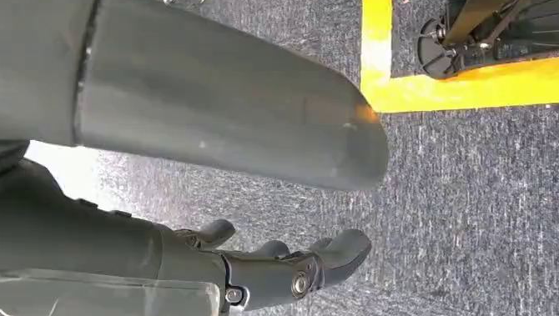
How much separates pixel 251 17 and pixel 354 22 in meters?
0.30

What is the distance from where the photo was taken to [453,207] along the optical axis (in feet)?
1.88

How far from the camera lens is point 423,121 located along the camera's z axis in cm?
60.6

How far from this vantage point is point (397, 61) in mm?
635

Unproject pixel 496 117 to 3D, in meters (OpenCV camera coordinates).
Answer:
(0.317, -0.060, 0.531)

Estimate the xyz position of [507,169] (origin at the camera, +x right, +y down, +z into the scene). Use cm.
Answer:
(32.7, 1.7, 52.1)

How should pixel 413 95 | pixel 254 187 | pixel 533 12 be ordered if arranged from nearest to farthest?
pixel 533 12
pixel 413 95
pixel 254 187

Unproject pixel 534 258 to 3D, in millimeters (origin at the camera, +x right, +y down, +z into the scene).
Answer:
(349, 138, 499)

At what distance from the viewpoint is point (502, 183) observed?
526 millimetres

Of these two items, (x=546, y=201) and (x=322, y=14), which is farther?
(x=322, y=14)

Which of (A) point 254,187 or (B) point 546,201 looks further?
(A) point 254,187

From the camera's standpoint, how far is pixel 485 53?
1.717 ft

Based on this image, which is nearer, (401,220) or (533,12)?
(533,12)

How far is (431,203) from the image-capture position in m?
0.60

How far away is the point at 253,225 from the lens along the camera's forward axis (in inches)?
35.14

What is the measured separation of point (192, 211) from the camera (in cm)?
107.0

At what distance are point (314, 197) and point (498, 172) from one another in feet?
1.14

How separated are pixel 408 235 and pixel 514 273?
159mm

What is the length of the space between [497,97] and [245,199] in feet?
1.92

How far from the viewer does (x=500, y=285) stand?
52.7 centimetres

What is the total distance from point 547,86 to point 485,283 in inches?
11.59

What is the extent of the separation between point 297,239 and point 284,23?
0.49 m

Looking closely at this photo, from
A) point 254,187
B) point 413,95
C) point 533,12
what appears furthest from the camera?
point 254,187
